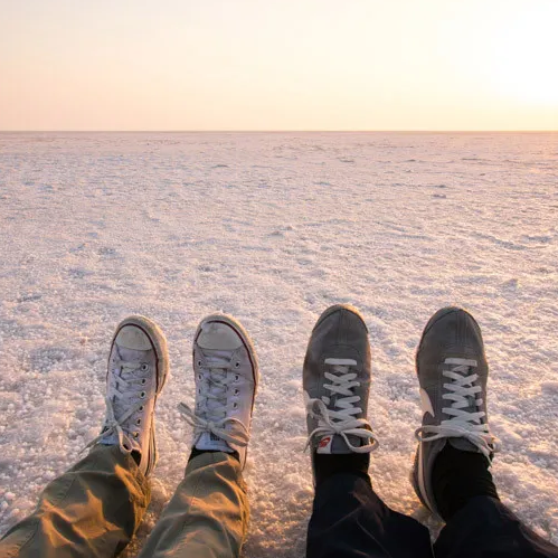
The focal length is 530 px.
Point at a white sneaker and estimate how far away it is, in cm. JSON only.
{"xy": [134, 389], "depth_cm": 71.5}
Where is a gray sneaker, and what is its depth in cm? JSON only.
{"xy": [451, 394], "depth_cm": 71.6}
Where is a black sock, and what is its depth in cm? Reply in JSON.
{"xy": [460, 479], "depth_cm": 60.2}
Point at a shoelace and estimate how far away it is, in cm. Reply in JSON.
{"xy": [461, 409], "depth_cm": 69.6}
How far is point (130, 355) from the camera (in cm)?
74.9
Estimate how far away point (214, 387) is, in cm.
72.7
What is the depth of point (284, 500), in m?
0.631
